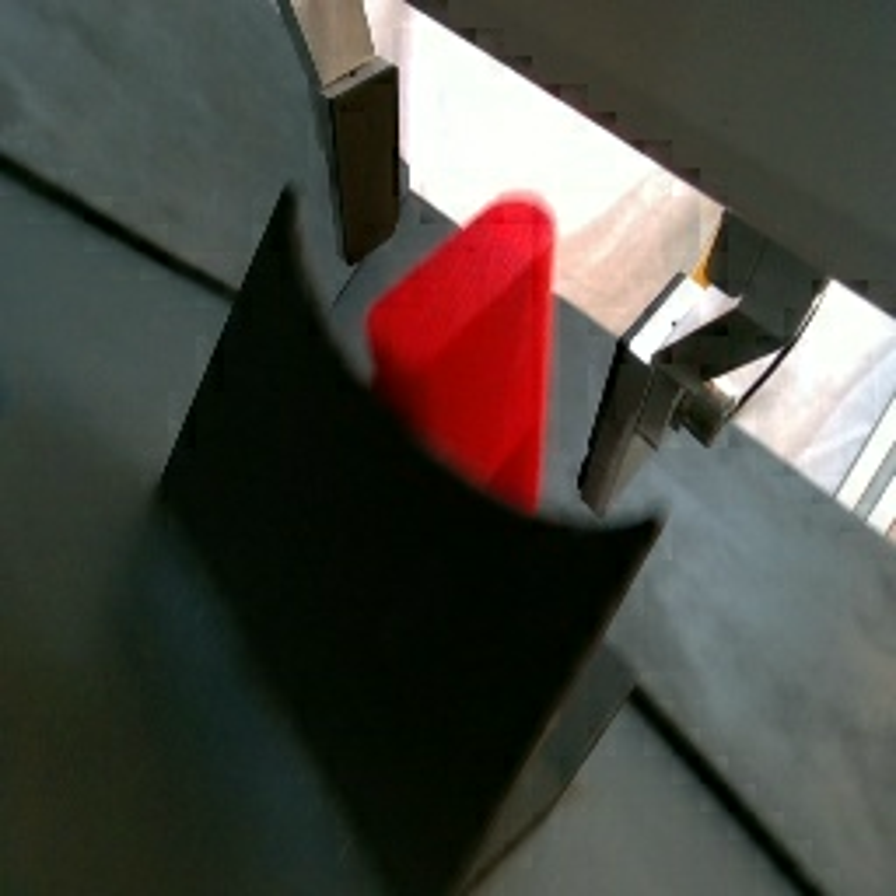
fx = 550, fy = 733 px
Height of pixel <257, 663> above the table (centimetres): 0
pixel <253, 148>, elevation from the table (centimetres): 8
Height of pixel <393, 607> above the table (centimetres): 3
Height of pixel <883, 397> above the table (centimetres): 23
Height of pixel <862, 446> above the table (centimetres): 19
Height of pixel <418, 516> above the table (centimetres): 5
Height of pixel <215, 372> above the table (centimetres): 3
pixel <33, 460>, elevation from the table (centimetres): 0
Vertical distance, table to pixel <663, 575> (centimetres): 5
